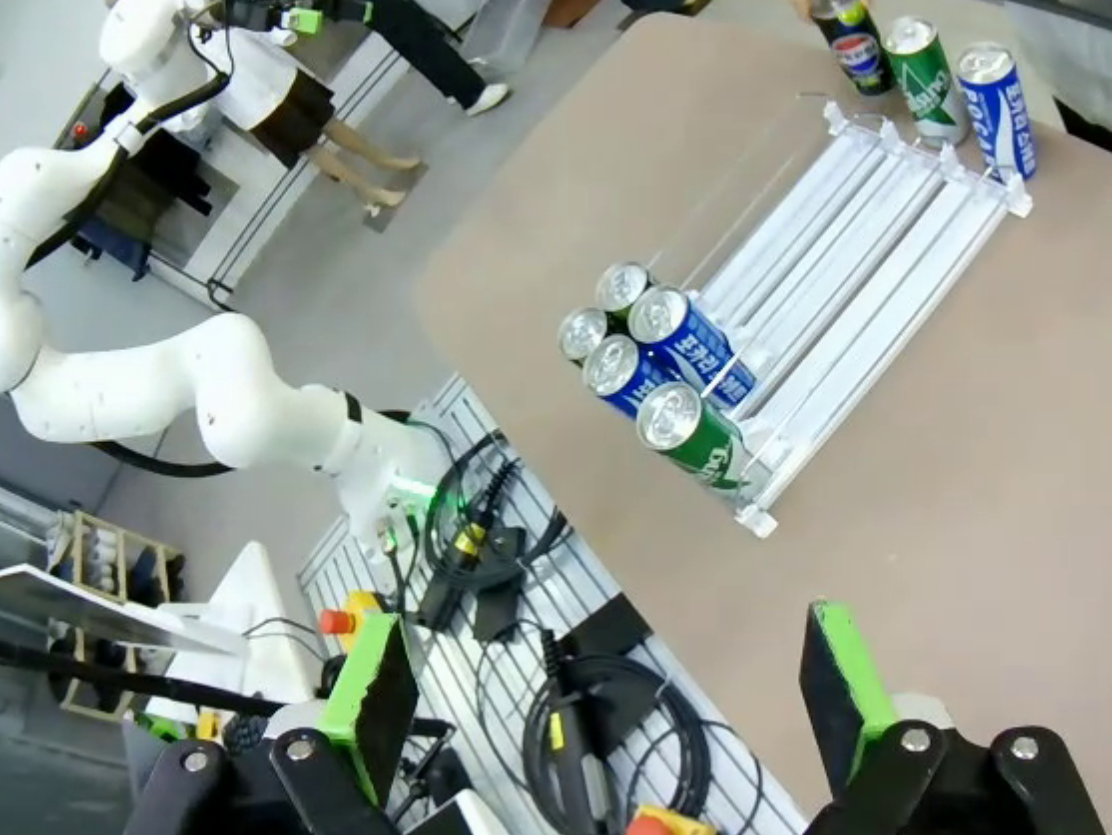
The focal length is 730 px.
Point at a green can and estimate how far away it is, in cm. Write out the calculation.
Pixel: (681, 426)
Edge pixels: (684, 468), (718, 414)
Span in pixels = √((718 - 684)² + (468 - 414)²) = 64 px
Actual span ≈ 4.6 cm
Distance from the camera = focal length × actual span / span in pixels = 730 × 4.6 / 64 = 52.5 cm
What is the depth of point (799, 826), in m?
0.587
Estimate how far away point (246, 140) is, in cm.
385.5
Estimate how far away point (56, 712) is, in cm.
201.3
